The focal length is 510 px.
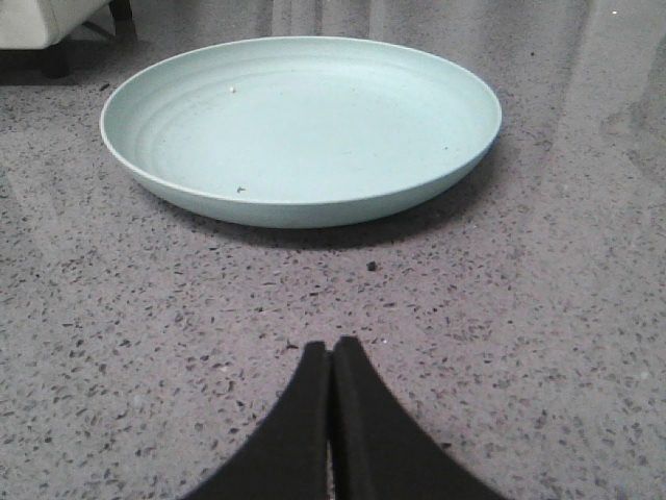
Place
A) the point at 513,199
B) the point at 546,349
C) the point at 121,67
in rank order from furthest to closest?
the point at 121,67
the point at 513,199
the point at 546,349

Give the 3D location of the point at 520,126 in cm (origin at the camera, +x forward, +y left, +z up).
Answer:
(30.3, -10.9, 6.6)

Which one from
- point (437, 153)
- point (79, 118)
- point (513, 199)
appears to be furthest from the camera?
point (79, 118)

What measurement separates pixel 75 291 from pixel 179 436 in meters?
0.079

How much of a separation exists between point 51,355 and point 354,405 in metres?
0.128

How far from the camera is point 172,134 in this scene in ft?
0.923

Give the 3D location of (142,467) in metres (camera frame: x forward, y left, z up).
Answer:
(0.139, 0.053, -0.062)

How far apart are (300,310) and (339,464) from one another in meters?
0.092

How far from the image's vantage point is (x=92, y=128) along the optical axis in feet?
0.976

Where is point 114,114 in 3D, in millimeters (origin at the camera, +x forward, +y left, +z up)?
(260, 112, 63)

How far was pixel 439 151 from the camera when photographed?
0.271 meters

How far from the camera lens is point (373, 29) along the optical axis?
1.499 ft

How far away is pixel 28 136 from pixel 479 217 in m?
0.249

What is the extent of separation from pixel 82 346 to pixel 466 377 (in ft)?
0.415

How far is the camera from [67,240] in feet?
0.709

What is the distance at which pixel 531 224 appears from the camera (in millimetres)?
227

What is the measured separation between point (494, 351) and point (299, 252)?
8.5 centimetres

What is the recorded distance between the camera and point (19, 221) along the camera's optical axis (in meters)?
0.226

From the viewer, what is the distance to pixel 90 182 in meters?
0.251

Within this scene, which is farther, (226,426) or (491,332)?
(491,332)

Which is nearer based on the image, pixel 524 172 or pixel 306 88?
pixel 524 172

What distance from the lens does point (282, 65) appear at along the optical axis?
13.62 inches

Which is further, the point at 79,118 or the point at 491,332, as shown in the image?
the point at 79,118
